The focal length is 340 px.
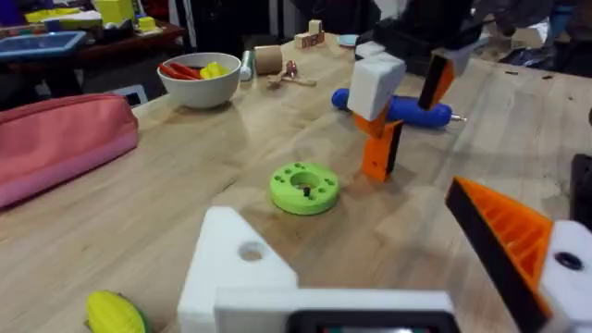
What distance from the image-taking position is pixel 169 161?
1.660 ft

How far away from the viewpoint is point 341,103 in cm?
61.7

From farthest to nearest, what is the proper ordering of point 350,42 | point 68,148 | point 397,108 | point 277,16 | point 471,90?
point 277,16 → point 350,42 → point 471,90 → point 397,108 → point 68,148

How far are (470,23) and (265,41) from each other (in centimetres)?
265.7

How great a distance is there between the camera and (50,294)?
1.072 feet

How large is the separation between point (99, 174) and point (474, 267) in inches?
19.43

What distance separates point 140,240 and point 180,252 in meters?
0.055

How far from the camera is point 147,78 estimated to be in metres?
3.043

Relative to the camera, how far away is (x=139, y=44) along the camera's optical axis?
1.420m

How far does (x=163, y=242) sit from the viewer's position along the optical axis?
1.240 ft

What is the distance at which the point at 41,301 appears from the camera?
1.055 feet

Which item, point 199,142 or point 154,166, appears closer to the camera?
point 154,166

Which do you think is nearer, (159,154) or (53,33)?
(159,154)

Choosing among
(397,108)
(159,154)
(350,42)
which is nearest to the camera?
(159,154)

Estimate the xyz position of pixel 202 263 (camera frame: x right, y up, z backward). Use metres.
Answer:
(-0.041, -0.042, -0.153)

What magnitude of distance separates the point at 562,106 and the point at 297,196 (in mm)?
575

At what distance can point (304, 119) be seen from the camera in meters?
0.608

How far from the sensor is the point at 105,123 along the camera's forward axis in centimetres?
49.4

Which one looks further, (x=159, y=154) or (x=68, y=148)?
(x=159, y=154)

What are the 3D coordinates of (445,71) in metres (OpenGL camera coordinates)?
(0.168, 0.109, -0.372)

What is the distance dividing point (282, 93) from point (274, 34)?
2.687 meters

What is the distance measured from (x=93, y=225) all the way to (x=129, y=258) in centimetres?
8.0

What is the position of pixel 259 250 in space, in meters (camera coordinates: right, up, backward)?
(-0.017, -0.039, -0.164)
